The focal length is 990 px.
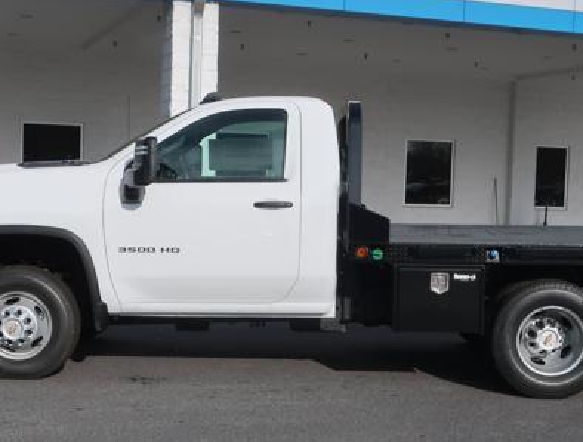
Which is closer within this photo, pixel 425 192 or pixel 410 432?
pixel 410 432

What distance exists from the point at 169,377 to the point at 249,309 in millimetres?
910

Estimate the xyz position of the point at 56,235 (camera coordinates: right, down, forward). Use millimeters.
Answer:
(-1783, 113, 7557)

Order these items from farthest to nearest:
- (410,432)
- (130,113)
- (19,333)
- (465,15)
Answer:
1. (130,113)
2. (465,15)
3. (19,333)
4. (410,432)

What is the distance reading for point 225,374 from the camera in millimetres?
8137

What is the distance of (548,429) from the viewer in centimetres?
672

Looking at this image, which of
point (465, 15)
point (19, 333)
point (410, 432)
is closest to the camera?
point (410, 432)

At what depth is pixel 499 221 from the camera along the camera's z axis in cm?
2432

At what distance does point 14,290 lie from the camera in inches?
303

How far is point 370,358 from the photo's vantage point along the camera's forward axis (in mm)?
9062

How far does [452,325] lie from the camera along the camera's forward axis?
24.9ft

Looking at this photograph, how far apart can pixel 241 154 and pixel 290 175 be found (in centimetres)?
43

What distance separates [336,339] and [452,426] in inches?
135

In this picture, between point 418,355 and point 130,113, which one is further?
point 130,113

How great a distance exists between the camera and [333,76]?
22.8 metres

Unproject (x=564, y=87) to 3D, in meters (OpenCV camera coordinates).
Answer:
(6.75, -3.29, 24.56)

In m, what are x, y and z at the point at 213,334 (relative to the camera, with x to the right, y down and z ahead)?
(-0.78, 1.15, 9.96)

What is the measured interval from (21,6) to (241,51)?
5.80 metres

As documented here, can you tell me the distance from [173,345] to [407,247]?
2.86 metres

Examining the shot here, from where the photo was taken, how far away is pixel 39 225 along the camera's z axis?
7.55 metres

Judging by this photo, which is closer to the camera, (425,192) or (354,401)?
(354,401)

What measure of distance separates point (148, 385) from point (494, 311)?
2792 millimetres

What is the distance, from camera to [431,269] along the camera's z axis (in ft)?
24.8
